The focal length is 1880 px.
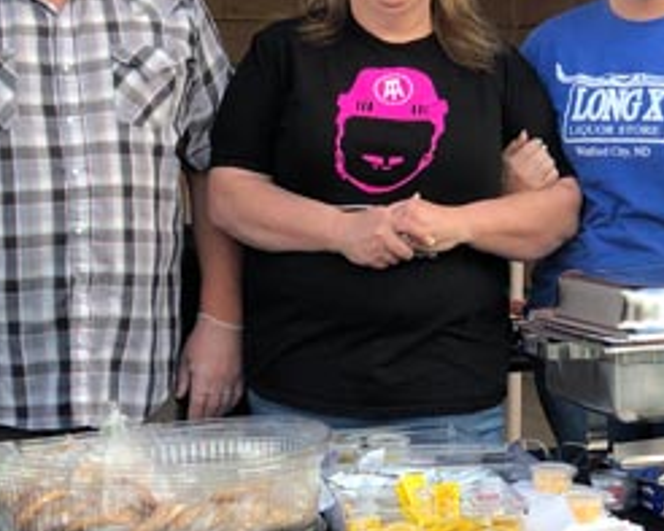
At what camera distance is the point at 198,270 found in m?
2.62

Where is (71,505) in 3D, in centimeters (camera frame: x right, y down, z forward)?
(-25, 23, 180)

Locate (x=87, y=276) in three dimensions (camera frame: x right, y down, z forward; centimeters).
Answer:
(-31, 1, 240)

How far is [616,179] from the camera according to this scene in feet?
8.17

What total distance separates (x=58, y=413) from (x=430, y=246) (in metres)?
0.54

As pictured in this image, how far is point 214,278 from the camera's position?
8.18ft

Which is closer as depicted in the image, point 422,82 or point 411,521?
point 411,521

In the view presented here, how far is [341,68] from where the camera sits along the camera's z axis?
2.36m

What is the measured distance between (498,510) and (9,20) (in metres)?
0.94

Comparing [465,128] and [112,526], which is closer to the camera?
[112,526]

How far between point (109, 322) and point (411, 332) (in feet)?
1.29

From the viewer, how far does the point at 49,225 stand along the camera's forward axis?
7.79ft

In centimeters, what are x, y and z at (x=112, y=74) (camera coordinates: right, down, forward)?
(-28, -25, 241)

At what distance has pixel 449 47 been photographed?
7.90ft

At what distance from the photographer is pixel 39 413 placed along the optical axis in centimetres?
243

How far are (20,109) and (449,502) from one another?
834mm

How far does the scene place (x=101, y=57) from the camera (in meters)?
2.41

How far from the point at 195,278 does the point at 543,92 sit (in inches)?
21.6

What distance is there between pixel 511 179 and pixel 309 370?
354mm

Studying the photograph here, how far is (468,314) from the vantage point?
2382 millimetres
